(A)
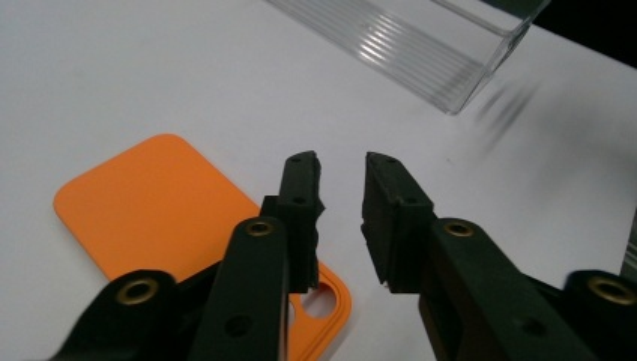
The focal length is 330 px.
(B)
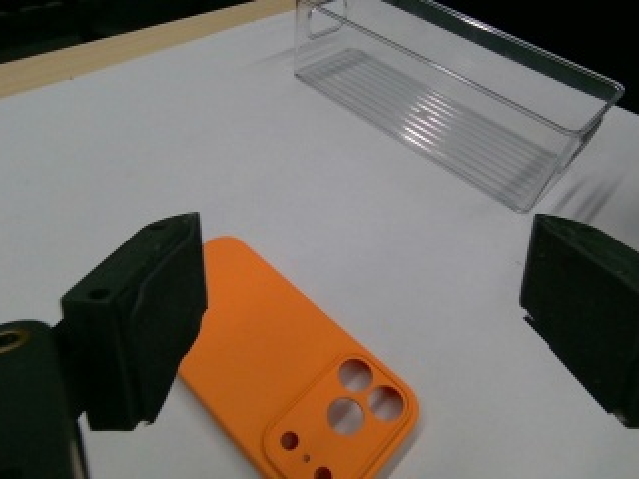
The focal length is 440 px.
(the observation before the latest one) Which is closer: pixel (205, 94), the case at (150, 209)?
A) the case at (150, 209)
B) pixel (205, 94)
A
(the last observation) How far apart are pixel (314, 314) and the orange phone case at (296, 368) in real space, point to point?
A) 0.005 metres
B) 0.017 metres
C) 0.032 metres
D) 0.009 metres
C
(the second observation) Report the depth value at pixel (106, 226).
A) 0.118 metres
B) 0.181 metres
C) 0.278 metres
C
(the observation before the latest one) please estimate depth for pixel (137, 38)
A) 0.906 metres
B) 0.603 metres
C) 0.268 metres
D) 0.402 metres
C
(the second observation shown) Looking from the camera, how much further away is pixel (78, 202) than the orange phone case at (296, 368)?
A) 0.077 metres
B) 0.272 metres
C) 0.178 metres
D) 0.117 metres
A
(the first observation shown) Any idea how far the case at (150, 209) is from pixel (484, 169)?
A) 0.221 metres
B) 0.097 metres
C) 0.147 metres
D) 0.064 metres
A
